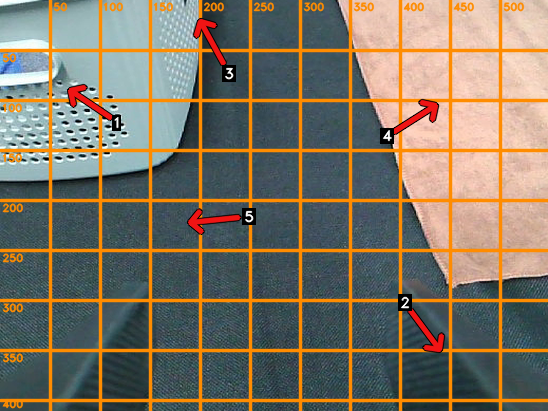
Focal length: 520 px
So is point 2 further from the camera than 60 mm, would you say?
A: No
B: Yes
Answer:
B
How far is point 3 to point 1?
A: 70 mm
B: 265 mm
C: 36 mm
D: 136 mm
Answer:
B
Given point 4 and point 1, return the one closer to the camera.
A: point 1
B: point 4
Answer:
A
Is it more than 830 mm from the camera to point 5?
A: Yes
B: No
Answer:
B
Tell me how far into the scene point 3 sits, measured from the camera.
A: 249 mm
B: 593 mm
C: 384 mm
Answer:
B
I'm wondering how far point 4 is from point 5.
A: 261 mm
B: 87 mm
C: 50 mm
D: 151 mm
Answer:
A
